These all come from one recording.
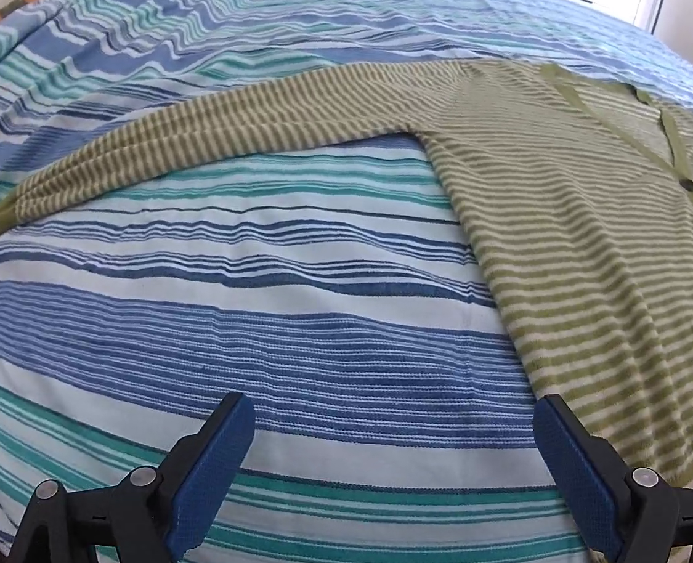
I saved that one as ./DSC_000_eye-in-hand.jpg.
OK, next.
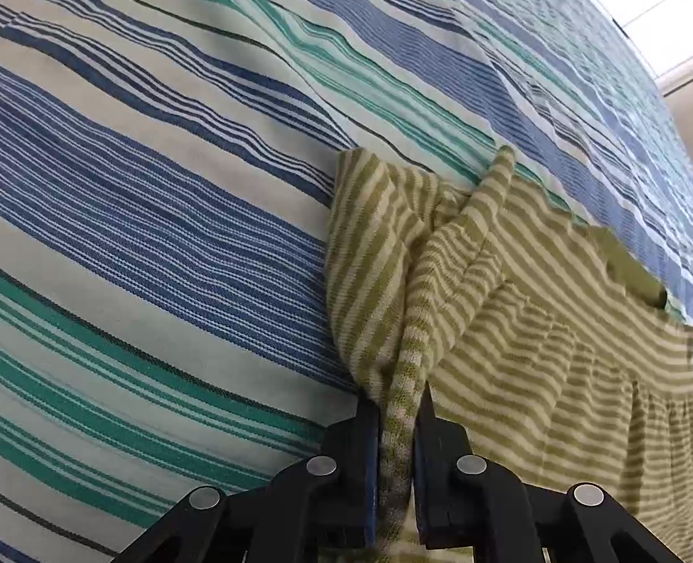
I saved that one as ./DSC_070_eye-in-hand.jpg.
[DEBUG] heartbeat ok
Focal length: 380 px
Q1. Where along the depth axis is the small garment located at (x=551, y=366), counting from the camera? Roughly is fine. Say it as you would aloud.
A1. fourteen centimetres

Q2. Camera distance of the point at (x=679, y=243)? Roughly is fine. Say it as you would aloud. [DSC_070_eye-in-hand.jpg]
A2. thirty-five centimetres

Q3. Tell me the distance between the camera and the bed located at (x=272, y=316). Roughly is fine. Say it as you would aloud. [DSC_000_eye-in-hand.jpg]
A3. sixteen centimetres

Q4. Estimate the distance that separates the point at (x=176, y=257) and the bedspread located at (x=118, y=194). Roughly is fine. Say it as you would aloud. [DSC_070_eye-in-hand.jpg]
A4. three centimetres

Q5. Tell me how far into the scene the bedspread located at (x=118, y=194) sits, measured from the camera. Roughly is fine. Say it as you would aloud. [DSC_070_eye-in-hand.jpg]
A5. ten centimetres

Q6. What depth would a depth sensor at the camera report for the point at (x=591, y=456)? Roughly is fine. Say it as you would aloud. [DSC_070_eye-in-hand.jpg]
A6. fourteen centimetres

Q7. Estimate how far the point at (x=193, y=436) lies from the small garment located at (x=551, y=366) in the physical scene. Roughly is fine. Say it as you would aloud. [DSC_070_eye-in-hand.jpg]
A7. fourteen centimetres

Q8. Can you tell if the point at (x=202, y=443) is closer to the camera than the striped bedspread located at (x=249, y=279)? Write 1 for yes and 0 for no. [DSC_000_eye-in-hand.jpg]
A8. 1

